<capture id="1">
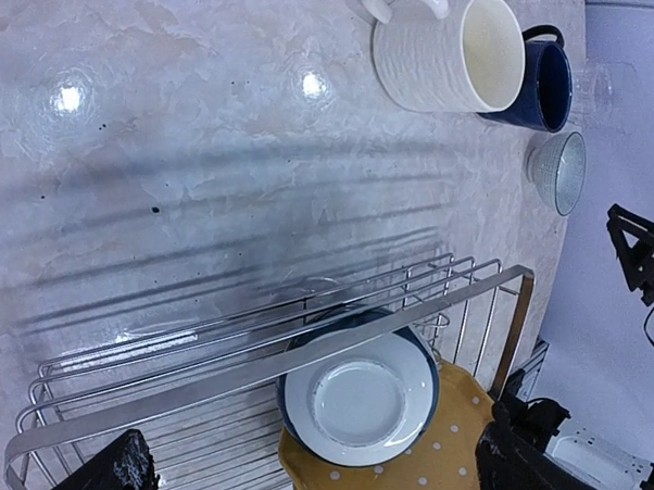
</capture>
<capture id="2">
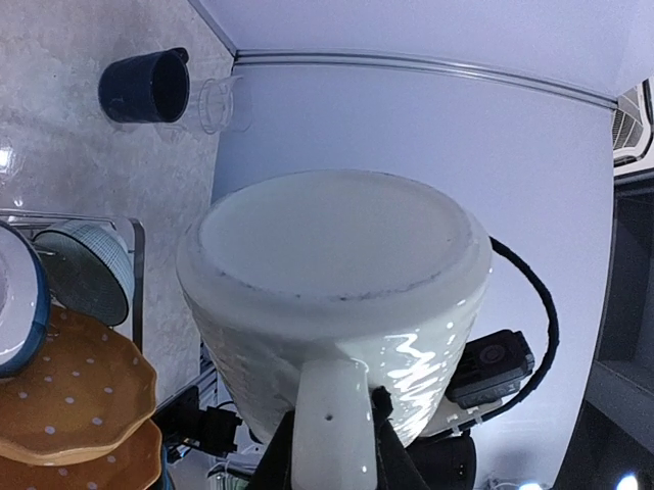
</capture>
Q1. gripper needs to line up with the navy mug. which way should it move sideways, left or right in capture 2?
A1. Left.

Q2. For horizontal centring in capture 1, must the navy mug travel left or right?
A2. Left.

